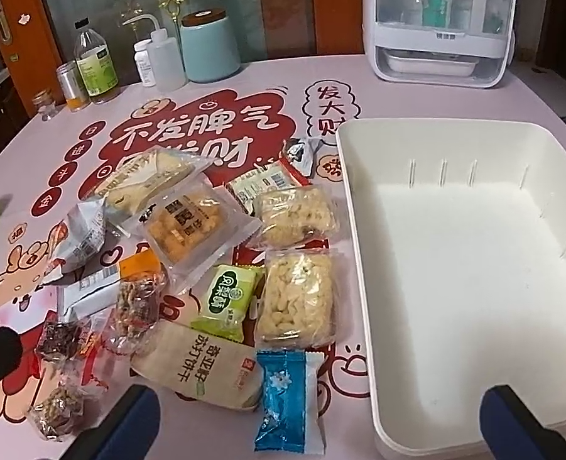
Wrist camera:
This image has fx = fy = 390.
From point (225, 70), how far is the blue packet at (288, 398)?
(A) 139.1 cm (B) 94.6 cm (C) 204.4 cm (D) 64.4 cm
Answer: (D)
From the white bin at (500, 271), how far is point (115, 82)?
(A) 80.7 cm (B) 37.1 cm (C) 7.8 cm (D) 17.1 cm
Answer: (A)
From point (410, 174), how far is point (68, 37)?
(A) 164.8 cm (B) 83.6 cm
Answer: (B)
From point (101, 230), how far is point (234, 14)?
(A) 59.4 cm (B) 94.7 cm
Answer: (A)
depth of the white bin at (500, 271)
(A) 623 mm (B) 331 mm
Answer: (B)
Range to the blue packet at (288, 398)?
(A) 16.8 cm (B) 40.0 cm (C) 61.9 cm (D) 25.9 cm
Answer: (D)
